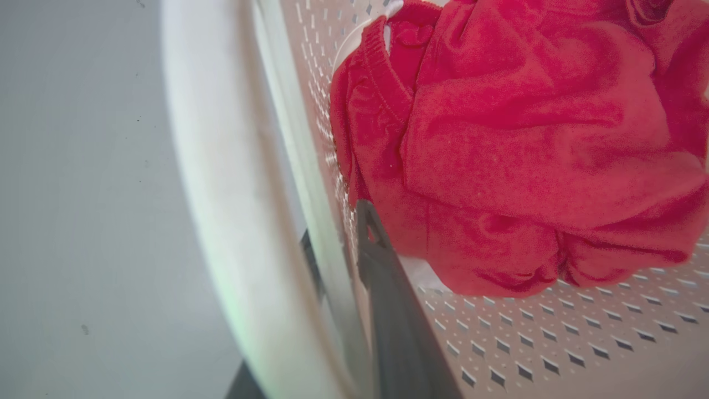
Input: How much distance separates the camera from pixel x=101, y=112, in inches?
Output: 11.5 in
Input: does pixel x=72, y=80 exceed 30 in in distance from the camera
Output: nope
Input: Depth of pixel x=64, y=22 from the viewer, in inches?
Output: 11.4 in
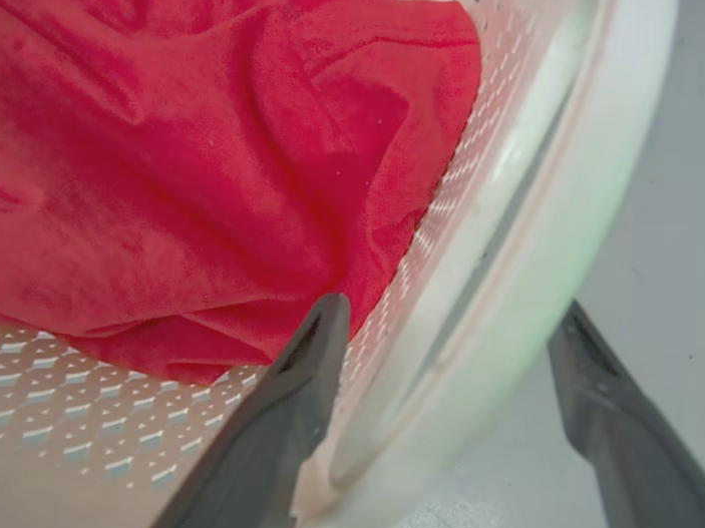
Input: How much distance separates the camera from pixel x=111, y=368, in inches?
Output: 8.0 in
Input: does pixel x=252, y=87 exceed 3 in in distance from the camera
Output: yep
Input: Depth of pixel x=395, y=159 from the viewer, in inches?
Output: 7.2 in
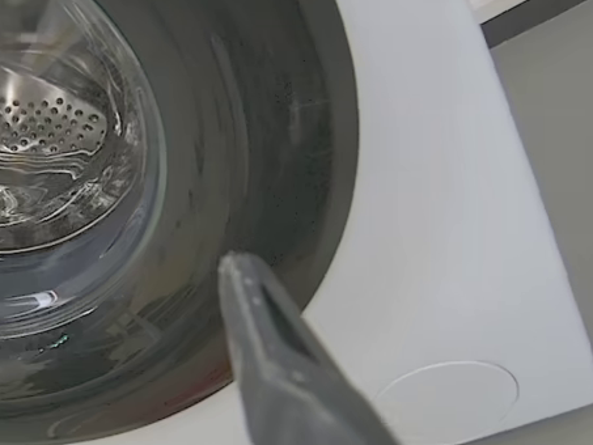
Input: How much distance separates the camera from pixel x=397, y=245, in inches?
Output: 18.4 in
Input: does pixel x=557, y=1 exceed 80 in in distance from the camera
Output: nope
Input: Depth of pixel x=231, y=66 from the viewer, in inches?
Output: 13.2 in
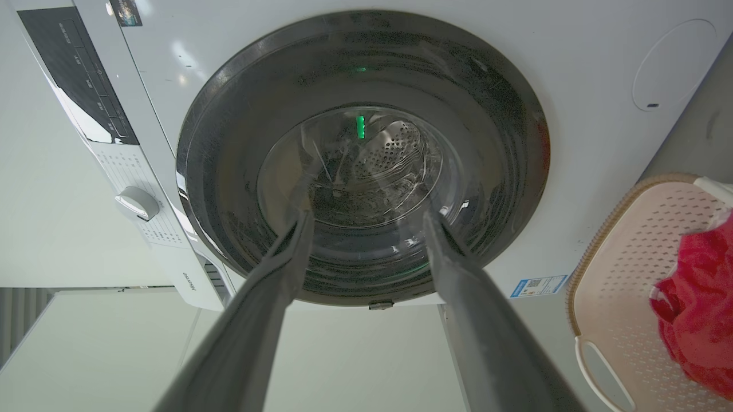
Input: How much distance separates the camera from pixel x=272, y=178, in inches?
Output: 15.9 in
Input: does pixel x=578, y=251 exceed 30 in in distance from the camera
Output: nope
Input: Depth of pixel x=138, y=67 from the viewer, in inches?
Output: 12.0 in
